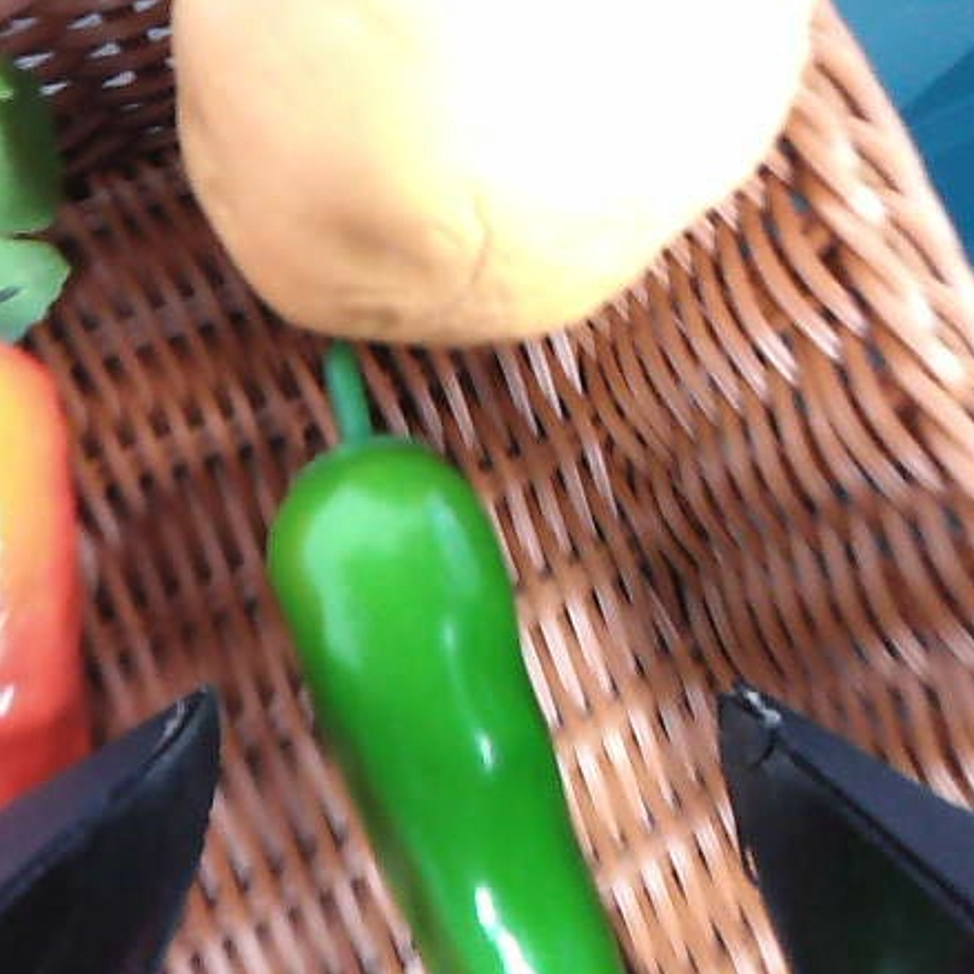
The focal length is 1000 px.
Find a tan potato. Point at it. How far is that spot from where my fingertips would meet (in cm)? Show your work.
Where the fingertips would meet: pixel (473, 719), depth ≈ 13.3 cm
Tan potato: pixel (480, 138), depth ≈ 10.7 cm
Forward = object depth − fingertip depth = 10.7 − 13.3 = -2.6 cm
Right of the fingertips ≈ 0.1 cm
Down from the fingertips ≈ -6.7 cm
Total distance = √(forward² + right² + down²) = √((-2.6)² + 0.1² + (-6.7)²) = 7.2 cm
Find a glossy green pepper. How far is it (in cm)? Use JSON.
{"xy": [424, 726], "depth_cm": 13.2}
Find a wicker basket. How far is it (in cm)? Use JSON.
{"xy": [790, 540], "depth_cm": 14.8}
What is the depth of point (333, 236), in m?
0.122
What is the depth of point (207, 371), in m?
0.172
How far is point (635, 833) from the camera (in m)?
0.170
